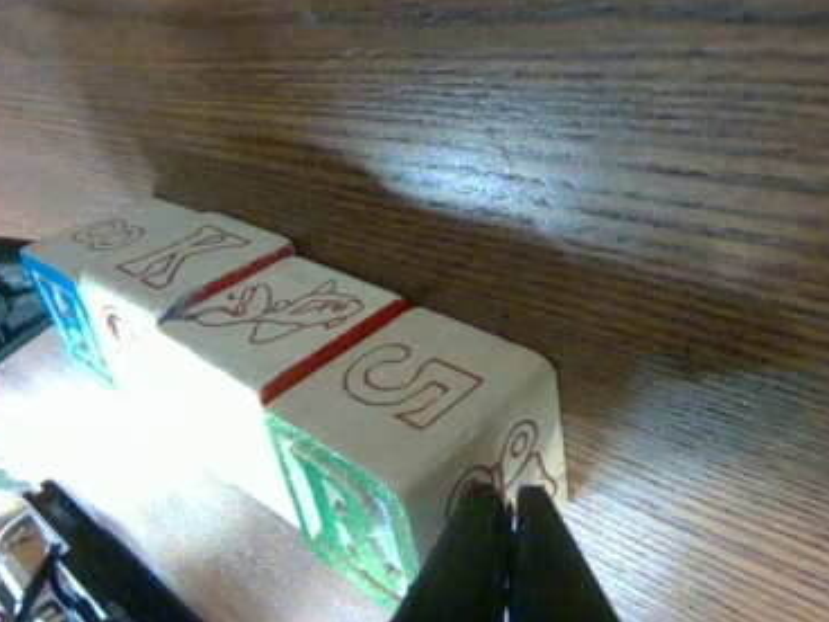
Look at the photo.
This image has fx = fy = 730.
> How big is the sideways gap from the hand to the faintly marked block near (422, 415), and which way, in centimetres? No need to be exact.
1 cm left
